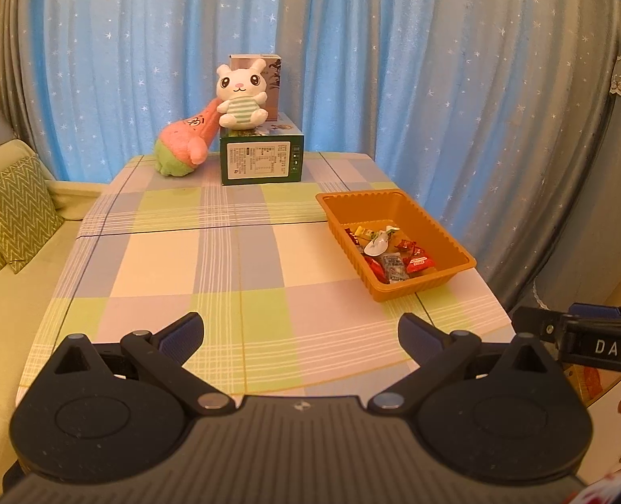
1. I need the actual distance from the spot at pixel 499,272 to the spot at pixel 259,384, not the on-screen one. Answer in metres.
about 1.451 m
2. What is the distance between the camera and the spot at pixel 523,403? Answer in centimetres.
about 5.1 cm
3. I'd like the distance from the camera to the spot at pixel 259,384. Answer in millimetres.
about 344 mm
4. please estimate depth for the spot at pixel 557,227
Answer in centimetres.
about 105.3 cm
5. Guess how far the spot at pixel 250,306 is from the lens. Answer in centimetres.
about 44.0 cm
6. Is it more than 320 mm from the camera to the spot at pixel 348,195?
yes
